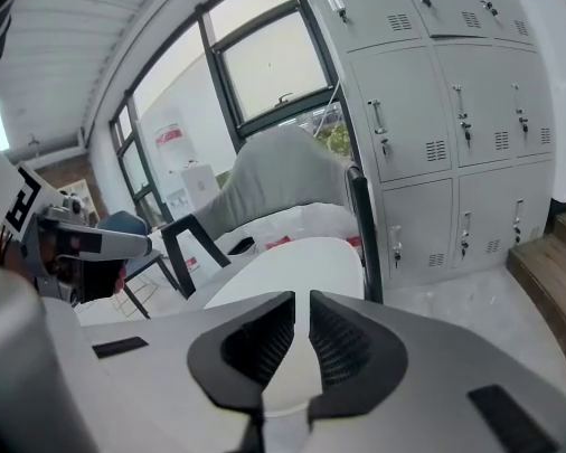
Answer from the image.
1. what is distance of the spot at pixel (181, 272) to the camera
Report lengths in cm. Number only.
45
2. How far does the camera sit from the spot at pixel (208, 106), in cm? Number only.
137
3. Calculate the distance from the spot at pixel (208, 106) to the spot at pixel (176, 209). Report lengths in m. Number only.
1.07
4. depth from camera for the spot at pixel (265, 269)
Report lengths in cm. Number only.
45
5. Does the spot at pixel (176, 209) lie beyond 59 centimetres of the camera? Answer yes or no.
yes
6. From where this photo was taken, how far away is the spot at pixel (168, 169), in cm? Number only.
110
